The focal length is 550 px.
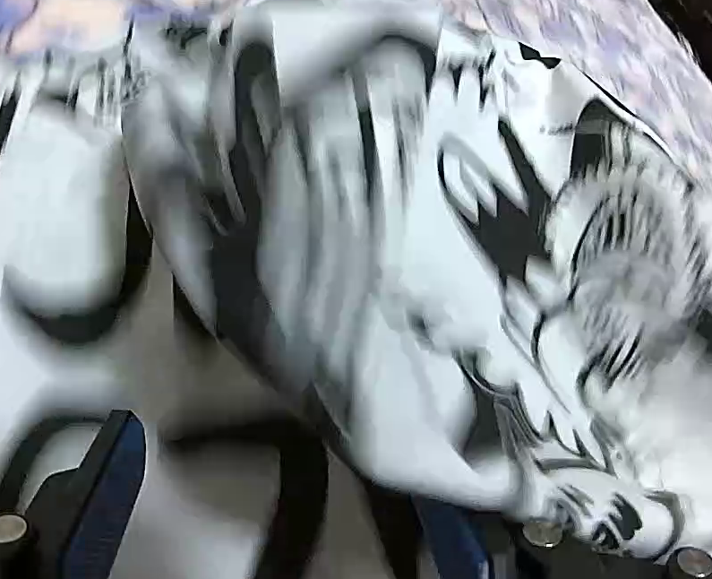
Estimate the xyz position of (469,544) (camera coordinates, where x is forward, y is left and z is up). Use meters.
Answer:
(0.077, -0.019, -0.039)

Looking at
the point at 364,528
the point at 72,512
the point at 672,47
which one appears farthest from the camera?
the point at 672,47

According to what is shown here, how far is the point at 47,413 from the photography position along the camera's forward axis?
0.455 feet

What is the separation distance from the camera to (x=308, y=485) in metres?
0.163

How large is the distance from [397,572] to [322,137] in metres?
0.136

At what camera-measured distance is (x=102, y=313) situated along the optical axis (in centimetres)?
16.3

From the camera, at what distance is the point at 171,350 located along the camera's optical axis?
16.7 cm

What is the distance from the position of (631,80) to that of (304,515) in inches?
22.88

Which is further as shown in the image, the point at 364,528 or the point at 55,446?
the point at 364,528

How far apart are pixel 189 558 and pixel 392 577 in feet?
0.210

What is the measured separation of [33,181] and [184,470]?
0.381 feet

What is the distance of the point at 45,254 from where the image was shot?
162 mm

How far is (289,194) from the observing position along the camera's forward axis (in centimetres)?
8.7

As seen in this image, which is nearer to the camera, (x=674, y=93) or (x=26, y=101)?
(x=26, y=101)

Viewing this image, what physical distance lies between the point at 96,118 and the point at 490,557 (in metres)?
0.204

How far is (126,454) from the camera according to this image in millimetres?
90

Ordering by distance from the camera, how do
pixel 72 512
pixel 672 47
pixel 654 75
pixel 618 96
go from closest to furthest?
pixel 72 512, pixel 618 96, pixel 654 75, pixel 672 47

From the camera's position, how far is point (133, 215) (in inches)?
7.24

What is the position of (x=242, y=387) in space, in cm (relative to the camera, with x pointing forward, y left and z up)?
(16.9, 3.5, -3.1)

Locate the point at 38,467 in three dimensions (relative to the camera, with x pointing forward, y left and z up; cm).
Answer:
(12.8, 8.6, -5.0)

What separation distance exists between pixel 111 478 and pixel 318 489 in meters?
0.091

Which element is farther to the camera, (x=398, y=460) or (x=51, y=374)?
(x=51, y=374)

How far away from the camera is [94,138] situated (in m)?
0.191
